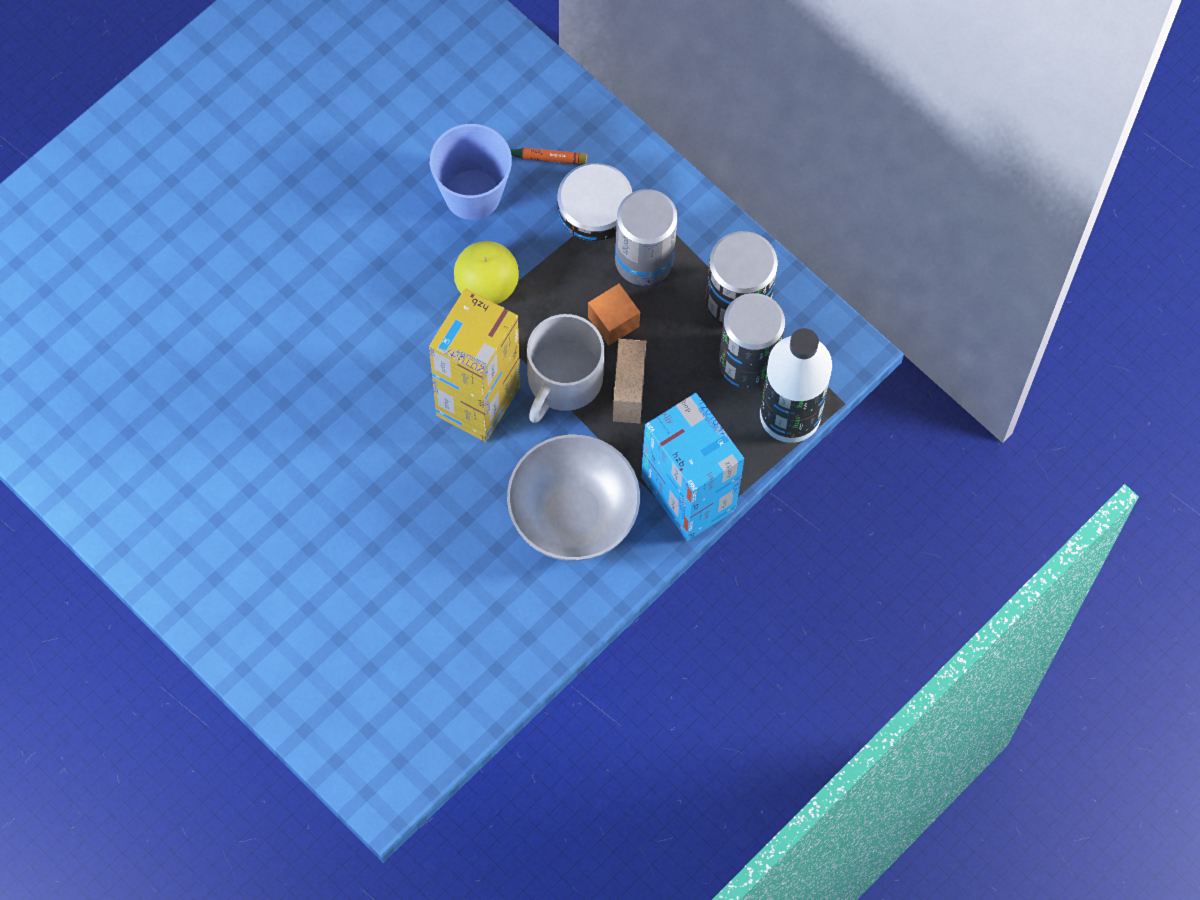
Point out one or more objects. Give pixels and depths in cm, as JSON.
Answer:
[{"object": "box", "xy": [629, 381], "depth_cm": 335.0}, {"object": "can", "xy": [645, 237], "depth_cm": 334.7}]

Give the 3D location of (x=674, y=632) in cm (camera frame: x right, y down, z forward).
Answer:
(10.3, 25.3, 425.6)

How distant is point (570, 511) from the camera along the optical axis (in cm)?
336.2

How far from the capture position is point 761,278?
3.345 m

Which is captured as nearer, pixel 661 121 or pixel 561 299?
pixel 561 299

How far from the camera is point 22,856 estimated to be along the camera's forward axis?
4.135 meters

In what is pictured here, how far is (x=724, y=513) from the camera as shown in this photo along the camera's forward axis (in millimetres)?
3351

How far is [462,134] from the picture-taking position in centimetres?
344.3

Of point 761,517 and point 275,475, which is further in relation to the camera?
point 761,517

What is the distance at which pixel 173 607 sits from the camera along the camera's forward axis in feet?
10.901

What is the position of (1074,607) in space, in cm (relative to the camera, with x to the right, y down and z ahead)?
(55.0, 18.3, 356.5)

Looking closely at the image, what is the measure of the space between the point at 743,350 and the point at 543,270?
0.281m

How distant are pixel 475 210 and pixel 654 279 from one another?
0.215 metres

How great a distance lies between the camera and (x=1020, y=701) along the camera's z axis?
12.753 ft

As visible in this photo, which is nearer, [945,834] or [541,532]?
[541,532]

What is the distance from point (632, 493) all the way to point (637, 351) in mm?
156

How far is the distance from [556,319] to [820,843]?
63.6 cm

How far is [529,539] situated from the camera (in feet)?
10.901
